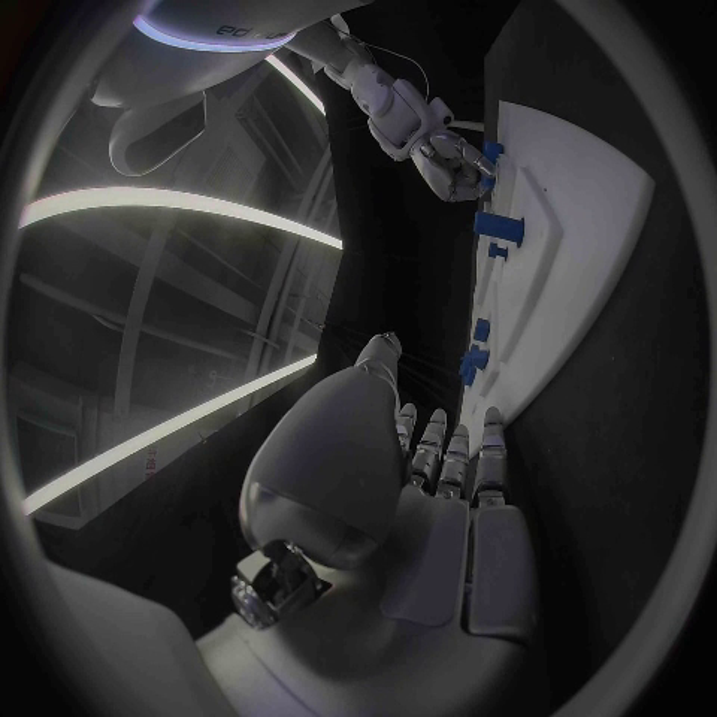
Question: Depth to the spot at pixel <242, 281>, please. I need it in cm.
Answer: 211.8cm

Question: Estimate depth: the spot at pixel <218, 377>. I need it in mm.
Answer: 2075mm

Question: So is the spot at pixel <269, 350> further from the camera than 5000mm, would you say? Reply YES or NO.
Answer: NO

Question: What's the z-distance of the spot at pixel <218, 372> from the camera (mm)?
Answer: 2065mm

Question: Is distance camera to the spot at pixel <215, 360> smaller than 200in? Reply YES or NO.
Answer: YES

